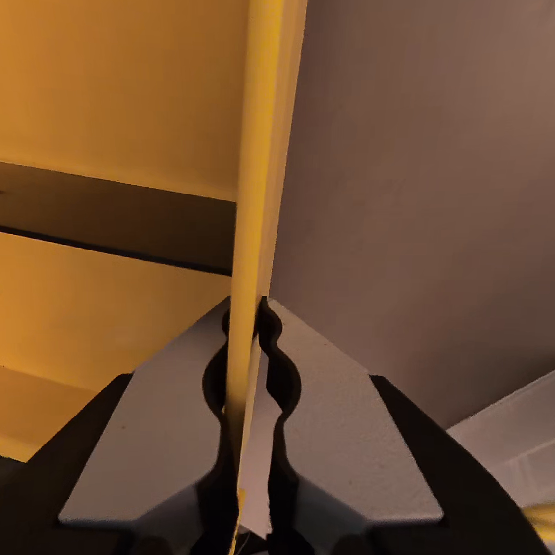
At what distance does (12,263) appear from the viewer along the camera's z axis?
0.650 ft

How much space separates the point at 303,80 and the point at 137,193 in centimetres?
9.7

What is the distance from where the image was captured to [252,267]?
9.3cm

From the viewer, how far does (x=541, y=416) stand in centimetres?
21.6

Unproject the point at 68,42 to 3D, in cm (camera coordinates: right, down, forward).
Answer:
(-7.9, -8.5, 15.7)

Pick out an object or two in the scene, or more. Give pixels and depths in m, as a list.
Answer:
- yellow bin [279,63]: 0.083 m
- black divider [16,191]: 0.147 m

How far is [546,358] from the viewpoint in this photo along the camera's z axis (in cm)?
23.3

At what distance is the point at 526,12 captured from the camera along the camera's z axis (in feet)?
0.567

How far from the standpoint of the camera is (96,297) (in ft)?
0.658

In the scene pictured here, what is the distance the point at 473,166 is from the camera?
7.86 inches

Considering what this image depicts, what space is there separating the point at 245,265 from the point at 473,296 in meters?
0.178

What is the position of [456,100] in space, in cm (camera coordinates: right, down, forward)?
(7.7, -7.4, 19.0)

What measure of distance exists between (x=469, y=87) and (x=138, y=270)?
168mm

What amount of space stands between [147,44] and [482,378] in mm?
249

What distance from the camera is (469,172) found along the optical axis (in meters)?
0.201
